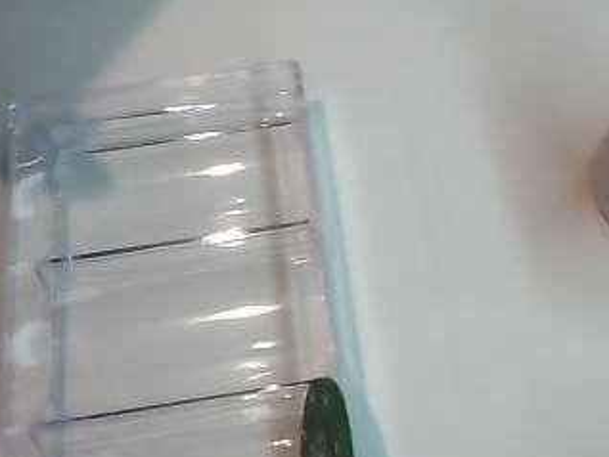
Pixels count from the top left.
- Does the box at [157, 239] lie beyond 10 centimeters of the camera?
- yes
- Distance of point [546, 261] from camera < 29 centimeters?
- yes
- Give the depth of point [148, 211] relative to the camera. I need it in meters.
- Maybe 0.241 meters.
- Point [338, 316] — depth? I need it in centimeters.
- Point [338, 316] sits about 22.4 centimeters away.
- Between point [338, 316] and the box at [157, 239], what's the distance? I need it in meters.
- Estimated: 0.053 meters.
